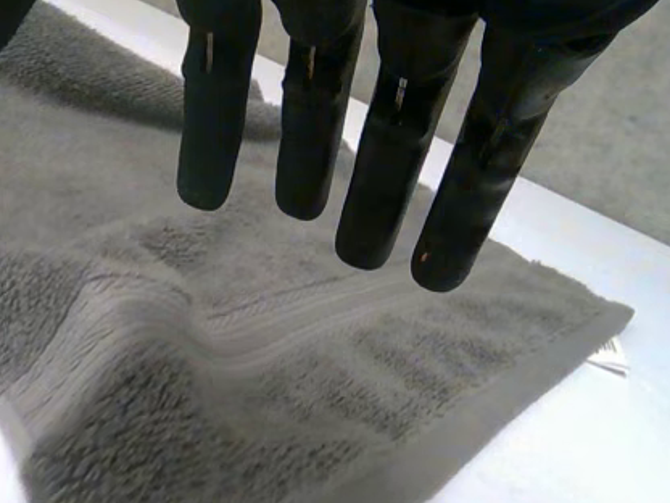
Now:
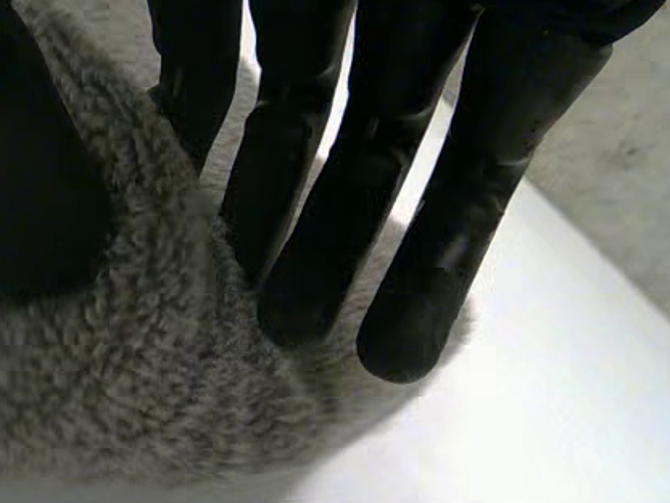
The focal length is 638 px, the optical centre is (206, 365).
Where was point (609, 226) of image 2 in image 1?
[551, 164]
